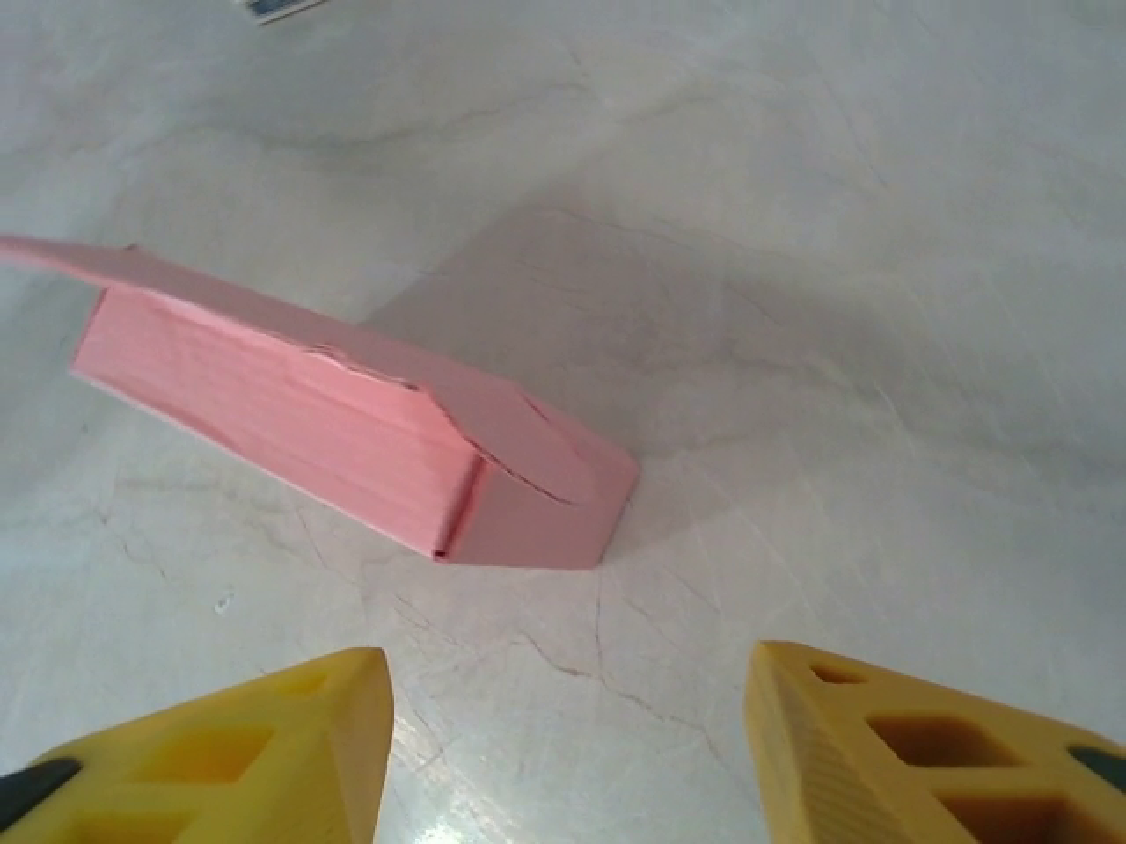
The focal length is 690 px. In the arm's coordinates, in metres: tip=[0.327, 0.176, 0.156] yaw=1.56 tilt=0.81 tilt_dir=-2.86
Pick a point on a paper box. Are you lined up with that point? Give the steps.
Paper box: pixel (352, 431)
Going straight down, the gripper lands at: (697, 659)
Offset right in the picture ≈ -0.066 m
Offset up in the picture ≈ 0.054 m
Picture right, in the arm's axes = (cos(yaw), sin(yaw)) = (cos(1.56), sin(1.56)) = (0.011, 1.000)
Picture up, in the arm's axes = (-sin(yaw), cos(yaw)) = (-1.000, 0.011)
Move = offset right × picture right + offset up × picture up = -0.066 × (0.011, 1.000) + 0.054 × (-1.000, 0.011) = (-0.055, -0.065) m
Target = tip + move = (0.327, 0.176) + (-0.055, -0.065) = (0.272, 0.111) m
Length of the move = √((-0.055)² + (-0.065)²) = 0.085 m
Lined up (within 0.02 m)? 0.085 ≥ 0.02, so no
